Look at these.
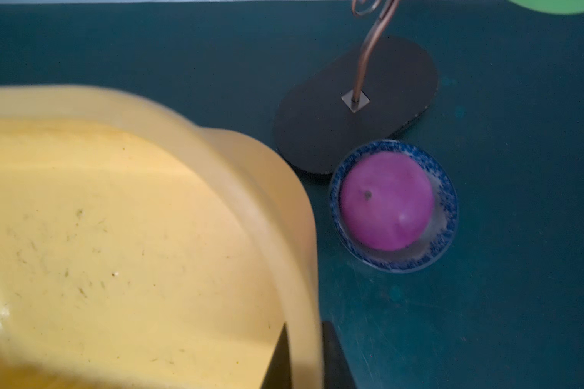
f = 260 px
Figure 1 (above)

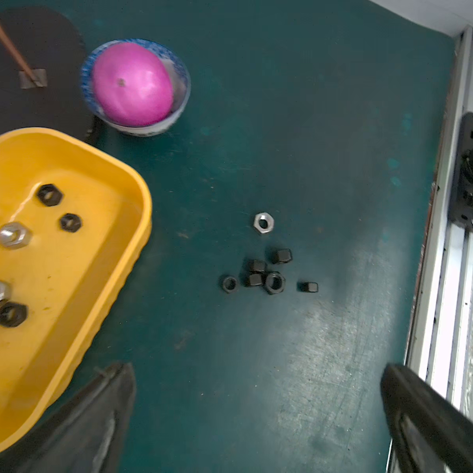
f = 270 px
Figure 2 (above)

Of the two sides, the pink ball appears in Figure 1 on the right.
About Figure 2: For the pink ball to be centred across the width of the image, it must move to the right.
